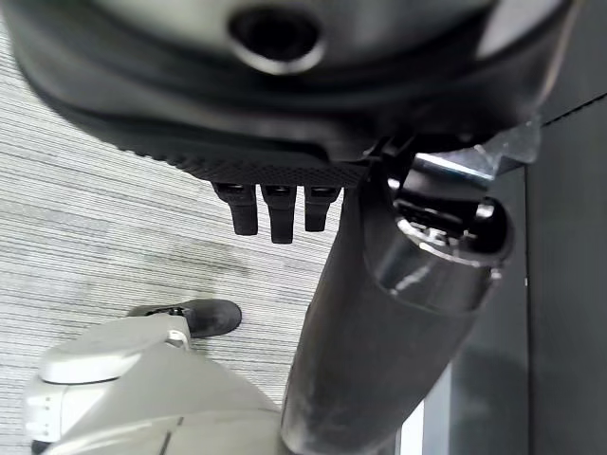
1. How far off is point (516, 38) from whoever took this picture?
4 cm
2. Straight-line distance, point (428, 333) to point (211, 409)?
12 cm
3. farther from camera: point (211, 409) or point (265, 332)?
point (265, 332)
